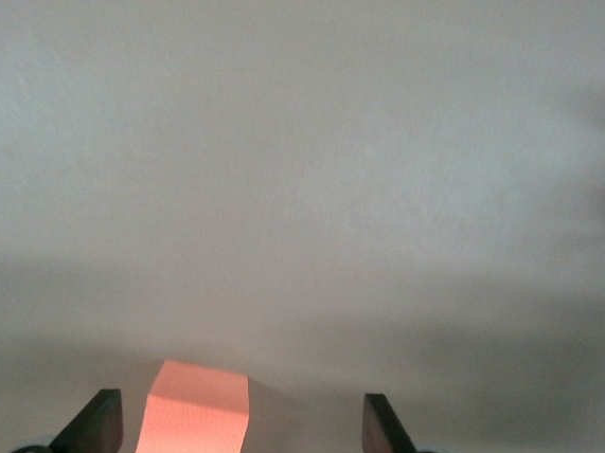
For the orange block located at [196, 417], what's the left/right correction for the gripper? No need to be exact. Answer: left: 3 cm
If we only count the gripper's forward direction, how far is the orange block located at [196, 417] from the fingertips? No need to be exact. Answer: 7 cm
